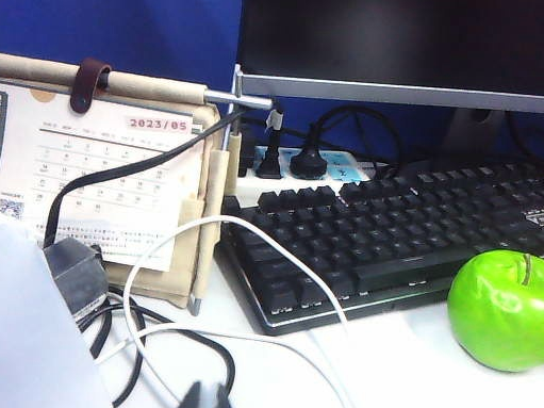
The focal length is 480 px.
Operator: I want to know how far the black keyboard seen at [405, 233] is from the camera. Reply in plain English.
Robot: I'd say 0.417 m.
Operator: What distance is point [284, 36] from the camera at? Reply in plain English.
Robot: Depth: 0.385 m.
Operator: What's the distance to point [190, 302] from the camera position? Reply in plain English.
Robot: Maybe 0.355 m.
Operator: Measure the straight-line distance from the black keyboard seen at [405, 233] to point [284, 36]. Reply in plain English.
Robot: About 0.192 m, straight-line.
